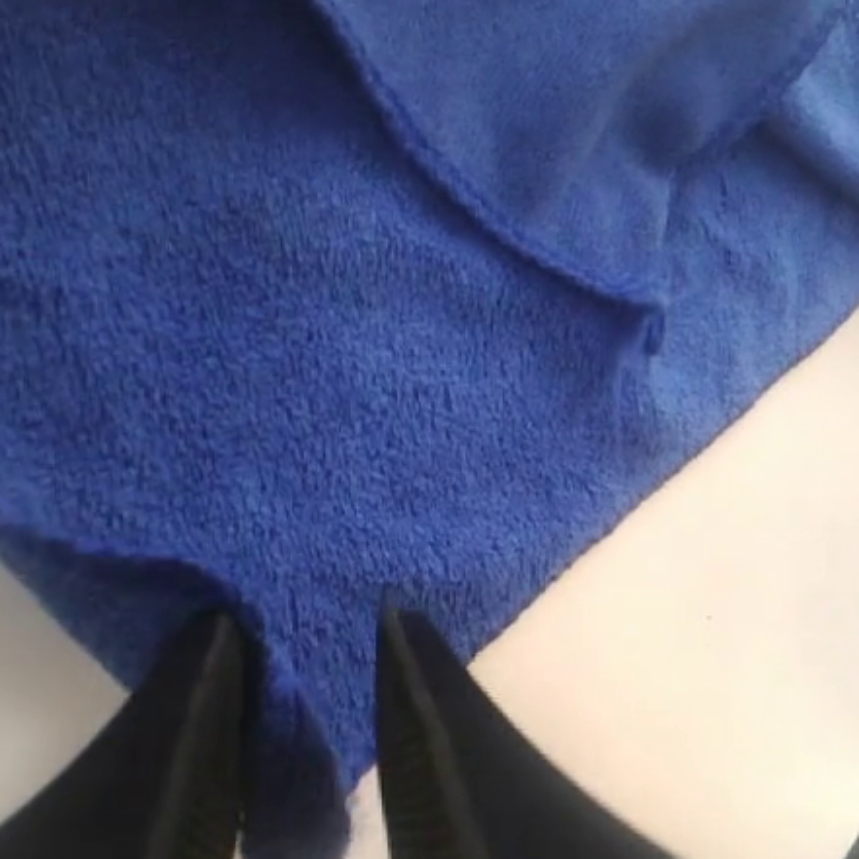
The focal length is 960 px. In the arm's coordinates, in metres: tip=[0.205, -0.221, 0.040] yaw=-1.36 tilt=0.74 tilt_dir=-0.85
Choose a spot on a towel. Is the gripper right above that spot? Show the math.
Towel: at (260, 293)
Where the gripper would land: (243, 656)
Error right in the picture ≈ 0.008 m
Error up in the picture ≈ 0.050 m
Picture right, in the arm's axes = (cos(yaw), sin(yaw)) = (cos(-1.36), sin(-1.36)) = (0.209, -0.978)
Picture up, in the arm's axes = (-sin(yaw), cos(yaw)) = (0.978, 0.209)
Move = error right × picture right + error up × picture up = 0.008 × (0.209, -0.978) + 0.050 × (0.978, 0.209) = (0.051, 0.003) m
Goal = tip + move = (0.205, -0.221) + (0.051, 0.003) = (0.256, -0.218) m
Length of the move = √(0.051² + 0.003²) = 0.051 m
Lined up (within 0.02 m)? 0.051 ≥ 0.02, so no
